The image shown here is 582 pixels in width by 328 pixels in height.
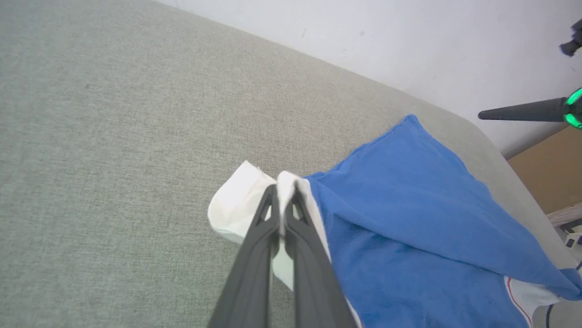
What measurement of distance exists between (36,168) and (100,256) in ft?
0.25

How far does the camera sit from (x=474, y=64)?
0.60 meters

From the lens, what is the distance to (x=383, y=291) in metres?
0.19

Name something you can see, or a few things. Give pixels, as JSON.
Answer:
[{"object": "white cloth", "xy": [283, 194]}, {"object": "cardboard box", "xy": [552, 169]}]

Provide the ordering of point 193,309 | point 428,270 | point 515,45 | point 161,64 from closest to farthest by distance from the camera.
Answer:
point 193,309, point 428,270, point 161,64, point 515,45

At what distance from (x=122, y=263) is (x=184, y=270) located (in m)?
0.04

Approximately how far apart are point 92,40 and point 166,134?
5.96 inches

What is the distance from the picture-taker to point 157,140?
7.24 inches

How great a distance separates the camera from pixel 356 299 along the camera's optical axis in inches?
6.89

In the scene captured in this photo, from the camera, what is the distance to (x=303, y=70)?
34.5cm

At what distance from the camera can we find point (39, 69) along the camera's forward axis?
0.599 feet

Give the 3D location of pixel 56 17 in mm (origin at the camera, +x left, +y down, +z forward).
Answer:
(257, -154, 230)

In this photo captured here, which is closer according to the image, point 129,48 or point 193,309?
point 193,309

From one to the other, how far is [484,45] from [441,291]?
65.2 centimetres

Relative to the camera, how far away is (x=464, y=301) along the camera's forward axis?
0.696 ft

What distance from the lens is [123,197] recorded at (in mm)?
154

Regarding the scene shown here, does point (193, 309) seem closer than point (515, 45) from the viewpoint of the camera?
Yes

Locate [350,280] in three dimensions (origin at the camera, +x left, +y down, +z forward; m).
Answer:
(-0.049, 0.098, 0.178)
